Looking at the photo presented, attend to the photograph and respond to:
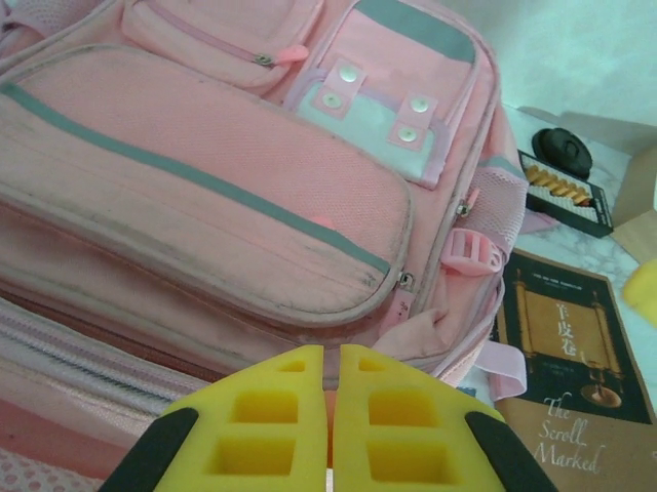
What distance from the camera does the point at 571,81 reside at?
50.5 centimetres

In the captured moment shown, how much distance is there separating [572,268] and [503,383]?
0.169m

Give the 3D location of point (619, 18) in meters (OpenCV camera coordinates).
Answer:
(0.318, -0.245, 0.433)

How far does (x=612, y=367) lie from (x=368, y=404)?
392 millimetres

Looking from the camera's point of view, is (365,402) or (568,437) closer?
(365,402)

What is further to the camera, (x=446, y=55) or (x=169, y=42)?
(x=446, y=55)

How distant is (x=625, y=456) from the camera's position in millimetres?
318

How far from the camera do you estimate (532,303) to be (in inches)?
14.48

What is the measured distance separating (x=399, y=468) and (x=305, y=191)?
17.7 cm

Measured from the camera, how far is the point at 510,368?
30.9 centimetres

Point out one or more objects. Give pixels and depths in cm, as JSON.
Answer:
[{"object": "brown book", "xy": [574, 360], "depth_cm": 35.1}]

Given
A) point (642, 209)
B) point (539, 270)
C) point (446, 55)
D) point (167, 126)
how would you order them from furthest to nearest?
1. point (642, 209)
2. point (539, 270)
3. point (446, 55)
4. point (167, 126)

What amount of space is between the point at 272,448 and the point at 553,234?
1.552 feet

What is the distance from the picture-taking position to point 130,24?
0.255 m

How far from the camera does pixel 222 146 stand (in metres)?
0.223

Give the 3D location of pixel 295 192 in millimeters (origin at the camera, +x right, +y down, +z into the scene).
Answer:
(-18, -29, 222)

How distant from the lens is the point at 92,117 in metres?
0.212

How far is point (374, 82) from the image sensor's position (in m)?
0.297
